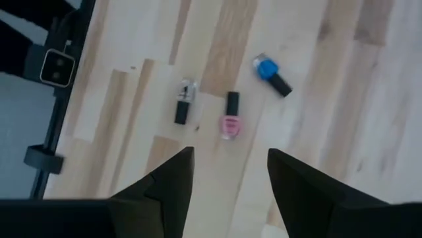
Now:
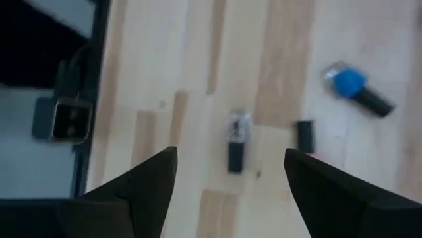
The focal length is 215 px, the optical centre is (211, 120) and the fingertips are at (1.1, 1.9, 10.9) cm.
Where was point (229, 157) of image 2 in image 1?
[176, 112]
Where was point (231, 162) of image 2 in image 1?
[177, 116]
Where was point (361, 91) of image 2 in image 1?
[272, 76]
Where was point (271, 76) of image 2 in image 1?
[216, 57]
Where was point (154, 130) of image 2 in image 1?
[124, 85]
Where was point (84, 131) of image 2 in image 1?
[67, 79]
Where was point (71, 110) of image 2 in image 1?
[58, 59]
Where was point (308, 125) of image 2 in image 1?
[237, 95]
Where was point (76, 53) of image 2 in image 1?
[66, 15]
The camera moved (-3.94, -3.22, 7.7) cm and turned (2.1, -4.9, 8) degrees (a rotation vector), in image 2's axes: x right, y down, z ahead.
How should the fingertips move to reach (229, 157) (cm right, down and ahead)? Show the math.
In image 1: (176, 112)
Lens distortion: small
Corrected for the turn = (176, 112) rotated by (-2.1, 4.9, -8) degrees = (194, 124)
Parallax in x = 194 − 229 = -35 px
Pixels from centre = 194 − 211 = -17 px
Depth = (focal length × move right − pixels from centre × move ahead) ÷ parallax = (215 × (-3.94) − (-17) × 7.7) ÷ (-35) = (-847.1 − (-130.9)) ÷ (-35) = -716.2 ÷ (-35) = 20.5 cm
Right of the camera = (x − centre x) × depth ÷ focal length = (229 − 211) × 20.5 ÷ 215 = 1.7 cm
Down from the camera = (y − centre y) × depth ÷ focal length = (157 − 120) × 20.5 ÷ 215 = 3.5 cm
From the fingertips = (right, down, depth) − fingertips = (1.7, 3.5, 20.5) − (1.1, 1.9, 10.9) = (0.6, 1.6, 9.6) cm
Between the fingers? no
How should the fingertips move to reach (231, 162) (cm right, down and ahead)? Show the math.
In image 1: (177, 116)
Lens distortion: small
Corrected for the turn = (177, 116) rotated by (-2.1, 4.9, -8) degrees = (196, 127)
Parallax in x = 196 − 231 = -35 px
Pixels from centre = 196 − 211 = -15 px
Depth = (focal length × move right − pixels from centre × move ahead) ÷ parallax = (215 × (-3.94) − (-15) × 7.7) ÷ (-35) = (-847.1 − (-115.5)) ÷ (-35) = -731.6 ÷ (-35) = 20.9 cm
Right of the camera = (x − centre x) × depth ÷ focal length = (231 − 211) × 20.9 ÷ 215 = 1.9 cm
Down from the camera = (y − centre y) × depth ÷ focal length = (162 − 120) × 20.9 ÷ 215 = 4.1 cm
From the fingertips = (right, down, depth) − fingertips = (1.9, 4.1, 20.9) − (1.1, 1.9, 10.9) = (0.8, 2.2, 10.0) cm
Between the fingers? no
